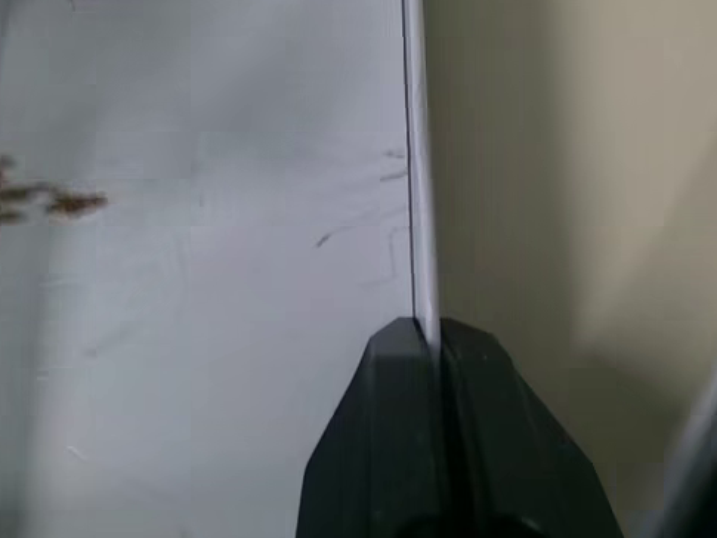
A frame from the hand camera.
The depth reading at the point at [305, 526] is 6.0 cm.
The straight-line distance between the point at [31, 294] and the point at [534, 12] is 13.5 cm.
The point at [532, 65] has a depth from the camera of 13.8 cm.
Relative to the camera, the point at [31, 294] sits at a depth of 13.2 cm.
